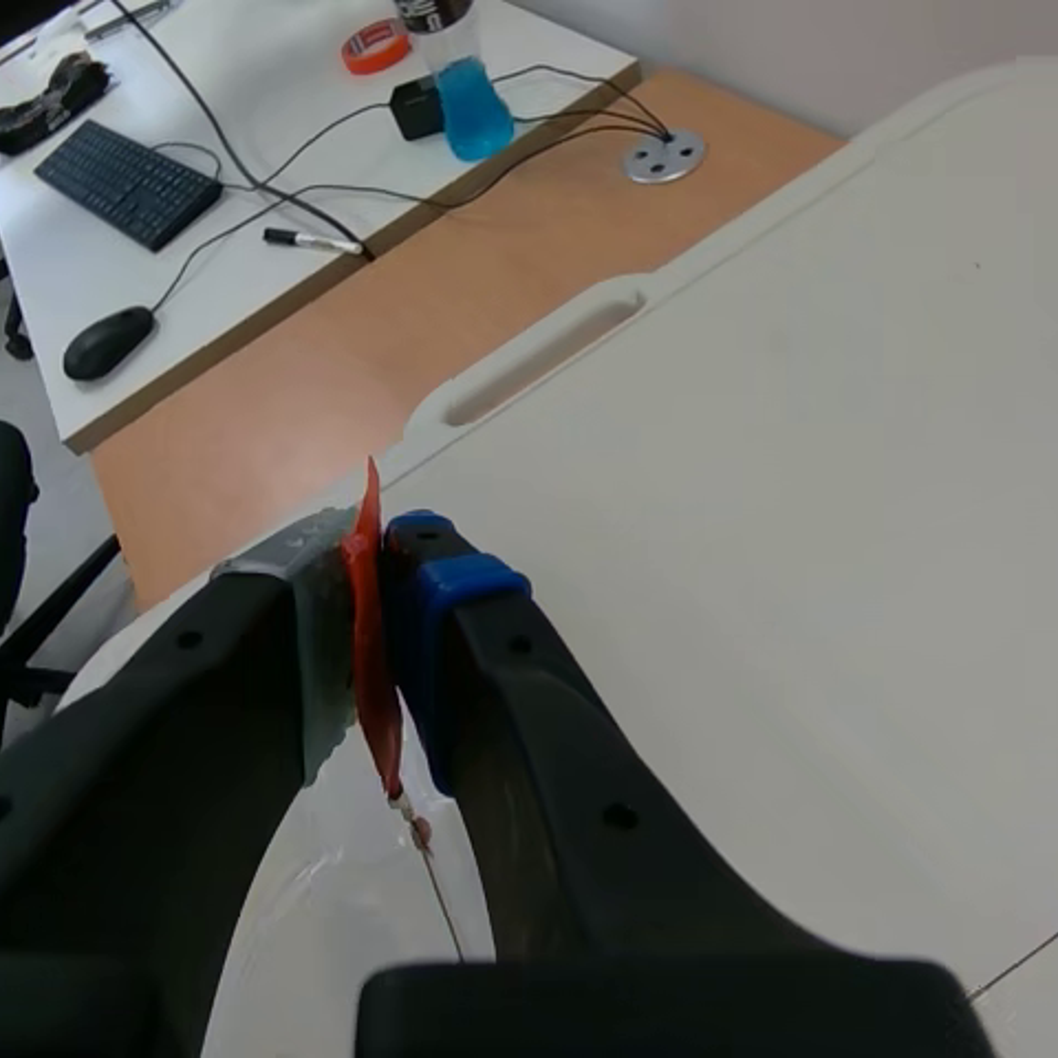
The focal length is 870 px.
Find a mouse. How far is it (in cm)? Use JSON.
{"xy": [102, 347], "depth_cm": 87.0}
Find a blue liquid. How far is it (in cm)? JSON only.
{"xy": [474, 111], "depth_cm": 85.5}
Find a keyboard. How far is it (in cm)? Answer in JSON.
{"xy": [131, 186], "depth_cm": 106.6}
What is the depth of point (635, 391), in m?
0.357
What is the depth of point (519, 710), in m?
0.079
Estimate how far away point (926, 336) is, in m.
0.326
